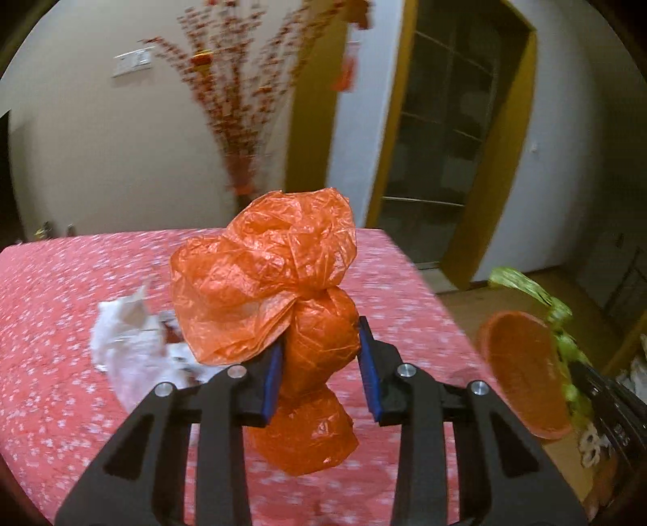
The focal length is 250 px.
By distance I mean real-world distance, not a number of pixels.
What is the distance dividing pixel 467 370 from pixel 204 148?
3.046ft

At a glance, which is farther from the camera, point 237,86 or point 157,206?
point 157,206

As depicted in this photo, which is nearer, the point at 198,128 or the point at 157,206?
the point at 198,128

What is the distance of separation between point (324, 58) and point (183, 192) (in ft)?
2.257

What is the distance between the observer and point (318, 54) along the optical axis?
597 millimetres

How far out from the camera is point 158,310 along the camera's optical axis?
0.902 ft

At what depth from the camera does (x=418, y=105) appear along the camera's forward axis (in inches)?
41.38

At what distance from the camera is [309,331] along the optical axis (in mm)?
97

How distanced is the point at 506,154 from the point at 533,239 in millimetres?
1048

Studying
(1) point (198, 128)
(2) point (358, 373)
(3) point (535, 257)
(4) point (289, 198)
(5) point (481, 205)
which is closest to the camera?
(4) point (289, 198)

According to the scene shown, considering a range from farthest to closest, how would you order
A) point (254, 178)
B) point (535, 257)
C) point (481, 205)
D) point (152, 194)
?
point (535, 257), point (481, 205), point (152, 194), point (254, 178)

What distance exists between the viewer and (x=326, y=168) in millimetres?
860

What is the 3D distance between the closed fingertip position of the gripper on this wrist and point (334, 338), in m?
0.034

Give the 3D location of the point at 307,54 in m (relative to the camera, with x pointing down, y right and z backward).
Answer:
(-0.675, -0.048, -0.583)

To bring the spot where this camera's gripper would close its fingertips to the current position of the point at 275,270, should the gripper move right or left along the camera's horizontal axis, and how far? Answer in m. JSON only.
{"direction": "left", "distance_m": 0.020}

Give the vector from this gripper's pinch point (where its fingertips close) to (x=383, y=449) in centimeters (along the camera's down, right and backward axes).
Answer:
(13.8, 5.8, -5.1)

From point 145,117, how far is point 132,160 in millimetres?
165

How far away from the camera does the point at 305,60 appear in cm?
59.5

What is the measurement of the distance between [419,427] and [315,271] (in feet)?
0.251

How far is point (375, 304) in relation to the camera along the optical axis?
0.349 meters

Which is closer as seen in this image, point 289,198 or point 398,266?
point 289,198

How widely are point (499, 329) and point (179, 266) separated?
0.510m

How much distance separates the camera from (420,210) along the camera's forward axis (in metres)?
1.480

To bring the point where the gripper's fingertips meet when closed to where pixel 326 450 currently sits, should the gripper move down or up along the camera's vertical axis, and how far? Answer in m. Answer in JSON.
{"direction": "down", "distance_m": 0.050}

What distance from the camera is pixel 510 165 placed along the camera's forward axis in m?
1.105

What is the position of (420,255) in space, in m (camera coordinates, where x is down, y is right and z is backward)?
(-0.066, 0.722, -1.731)

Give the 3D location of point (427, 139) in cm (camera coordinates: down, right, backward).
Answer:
(-70.8, 59.8, -119.1)
